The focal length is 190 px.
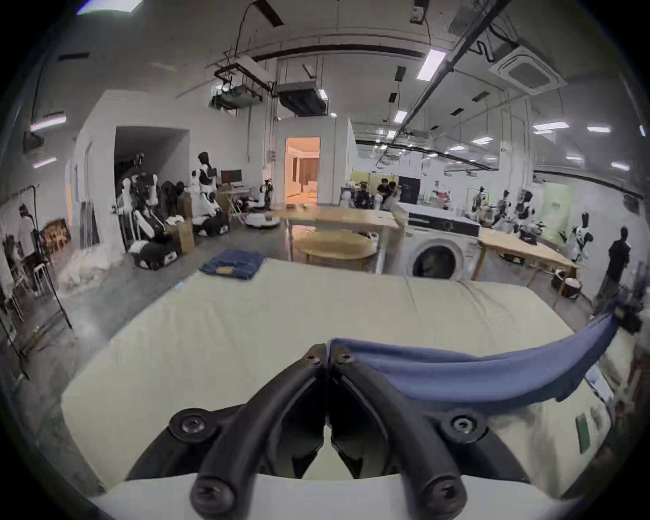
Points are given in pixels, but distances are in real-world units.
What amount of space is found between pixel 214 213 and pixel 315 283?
310.0cm

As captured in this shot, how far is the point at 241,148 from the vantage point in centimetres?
490.1

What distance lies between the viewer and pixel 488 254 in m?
3.170

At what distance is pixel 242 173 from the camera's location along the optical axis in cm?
520.1

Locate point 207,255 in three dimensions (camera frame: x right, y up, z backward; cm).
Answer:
(-167.8, 7.3, -240.8)

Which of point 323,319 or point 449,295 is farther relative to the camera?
point 449,295

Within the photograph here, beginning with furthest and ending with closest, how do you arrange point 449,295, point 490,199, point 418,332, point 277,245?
point 490,199, point 277,245, point 449,295, point 418,332

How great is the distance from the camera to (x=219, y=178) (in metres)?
4.201

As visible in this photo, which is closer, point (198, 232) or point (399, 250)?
point (399, 250)

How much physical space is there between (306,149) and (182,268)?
18.431 feet

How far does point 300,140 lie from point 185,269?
542.6cm

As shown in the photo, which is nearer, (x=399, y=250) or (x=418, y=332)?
(x=418, y=332)

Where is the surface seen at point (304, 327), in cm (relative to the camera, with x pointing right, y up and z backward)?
(-6.3, -20.1, -55.2)

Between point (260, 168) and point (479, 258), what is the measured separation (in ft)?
18.793

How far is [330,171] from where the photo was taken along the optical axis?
563.4 cm

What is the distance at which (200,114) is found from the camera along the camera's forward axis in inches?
122.50

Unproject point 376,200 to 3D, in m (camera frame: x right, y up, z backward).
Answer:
(0.692, 0.808, -2.473)

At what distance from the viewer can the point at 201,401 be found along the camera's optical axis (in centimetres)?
28.2

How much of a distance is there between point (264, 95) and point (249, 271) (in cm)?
616.3

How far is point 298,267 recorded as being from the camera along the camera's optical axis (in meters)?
0.939

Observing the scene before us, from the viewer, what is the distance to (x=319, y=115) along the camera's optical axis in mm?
4962

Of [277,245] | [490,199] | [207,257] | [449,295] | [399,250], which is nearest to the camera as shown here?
[449,295]

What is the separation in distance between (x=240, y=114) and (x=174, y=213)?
3.738 m
